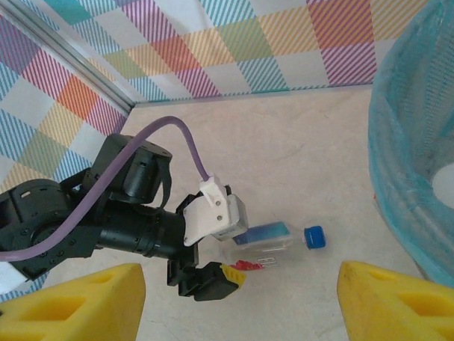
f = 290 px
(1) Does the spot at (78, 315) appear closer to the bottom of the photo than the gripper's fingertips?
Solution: Yes.
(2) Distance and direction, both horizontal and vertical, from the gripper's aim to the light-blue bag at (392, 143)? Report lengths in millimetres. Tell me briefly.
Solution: Translate 84 millimetres right and 13 millimetres up.
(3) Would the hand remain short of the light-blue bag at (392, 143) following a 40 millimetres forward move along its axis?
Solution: Yes.
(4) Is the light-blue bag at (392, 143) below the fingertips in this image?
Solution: No.
